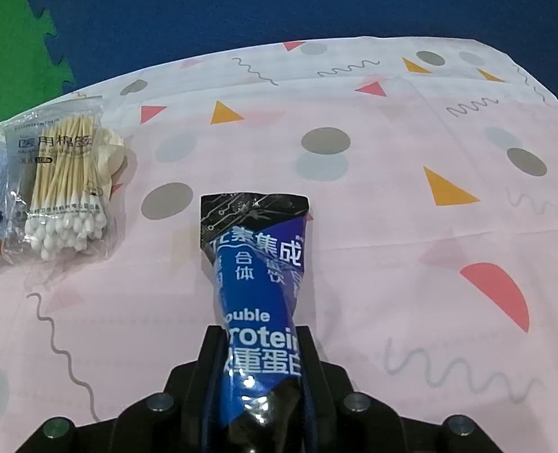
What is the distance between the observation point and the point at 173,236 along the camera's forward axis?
0.172m

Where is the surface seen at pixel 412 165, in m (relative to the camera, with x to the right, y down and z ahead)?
(0.079, -0.037, 0.192)

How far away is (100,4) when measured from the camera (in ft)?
0.997

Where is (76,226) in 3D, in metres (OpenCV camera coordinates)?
(-0.104, -0.001, 0.156)

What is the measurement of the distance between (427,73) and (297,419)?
1.028 ft

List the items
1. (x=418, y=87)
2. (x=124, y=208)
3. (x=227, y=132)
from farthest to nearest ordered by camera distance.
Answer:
1. (x=418, y=87)
2. (x=227, y=132)
3. (x=124, y=208)

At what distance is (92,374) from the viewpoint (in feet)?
0.400

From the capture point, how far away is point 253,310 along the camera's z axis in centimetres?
10.6

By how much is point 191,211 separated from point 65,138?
0.310ft

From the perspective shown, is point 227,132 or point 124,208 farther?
point 227,132

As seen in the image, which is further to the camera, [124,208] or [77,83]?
[77,83]

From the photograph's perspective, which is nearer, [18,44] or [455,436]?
[455,436]

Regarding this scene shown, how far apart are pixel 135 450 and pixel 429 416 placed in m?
0.096

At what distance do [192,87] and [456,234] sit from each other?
0.844 feet

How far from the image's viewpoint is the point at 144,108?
28.3 cm

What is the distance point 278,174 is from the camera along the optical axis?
196mm

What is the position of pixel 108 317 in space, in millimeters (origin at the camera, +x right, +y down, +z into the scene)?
(-78, 41, 141)

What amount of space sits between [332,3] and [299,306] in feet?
1.140

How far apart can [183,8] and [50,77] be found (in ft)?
0.670

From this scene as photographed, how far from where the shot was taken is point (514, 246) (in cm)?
14.4

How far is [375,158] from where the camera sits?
198mm

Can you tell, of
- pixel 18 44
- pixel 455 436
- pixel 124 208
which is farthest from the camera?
pixel 18 44

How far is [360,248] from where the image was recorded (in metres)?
0.154
